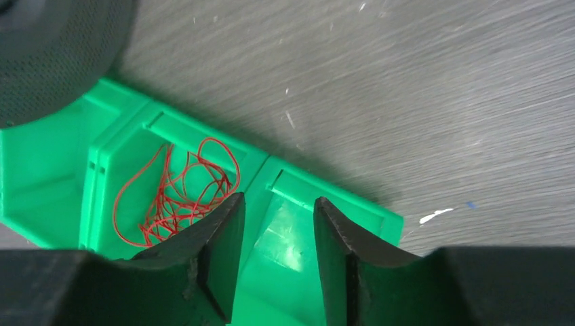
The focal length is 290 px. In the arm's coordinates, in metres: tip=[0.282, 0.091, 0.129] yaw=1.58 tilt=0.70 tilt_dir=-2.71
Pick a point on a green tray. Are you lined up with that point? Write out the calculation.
Green tray: pixel (45, 145)
Spot straight below the gripper: (325, 153)
Offset right in the image ~ -0.288 m
Offset up in the image ~ 0.001 m
Image right, in the arm's axes = (cos(yaw), sin(yaw)) = (cos(1.58), sin(1.58)) = (-0.009, 1.000)
Image up, in the arm's axes = (-sin(yaw), cos(yaw)) = (-1.000, -0.009)
Move = offset right * image right + offset up * image up = -0.288 * (-0.009, 1.000) + 0.001 * (-1.000, -0.009) = (0.002, -0.288) m
New position = tip + move = (0.282, 0.091) + (0.002, -0.288) = (0.284, -0.197) m
Distance to move = sqrt(0.002**2 + (-0.288)**2) = 0.288 m
Lined up (within 0.02 m)? 0.288 >= 0.02, so no
